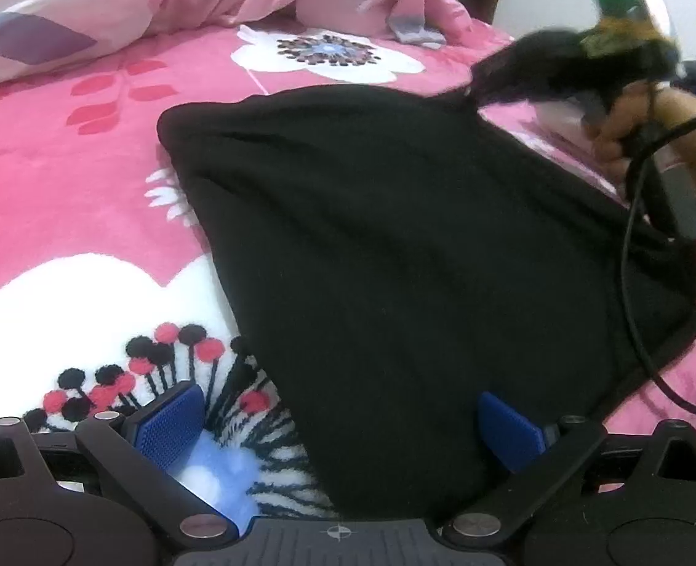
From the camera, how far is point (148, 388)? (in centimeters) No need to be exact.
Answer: 15
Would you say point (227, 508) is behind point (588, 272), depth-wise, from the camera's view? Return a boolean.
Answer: False
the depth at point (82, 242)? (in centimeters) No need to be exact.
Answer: 20
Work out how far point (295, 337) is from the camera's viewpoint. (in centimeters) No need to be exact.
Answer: 16
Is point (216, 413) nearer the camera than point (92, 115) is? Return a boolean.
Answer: True
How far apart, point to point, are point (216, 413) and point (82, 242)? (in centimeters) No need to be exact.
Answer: 12
